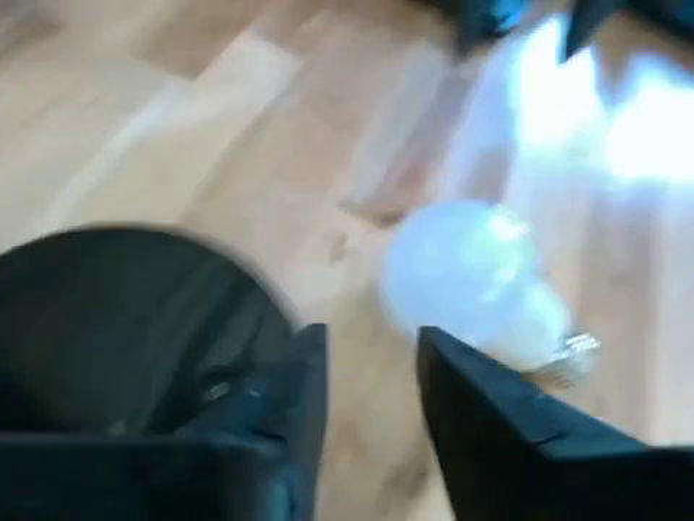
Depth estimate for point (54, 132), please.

20.2 cm

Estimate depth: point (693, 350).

25.4 cm

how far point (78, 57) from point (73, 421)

18.0 cm

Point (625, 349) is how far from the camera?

24.0 cm

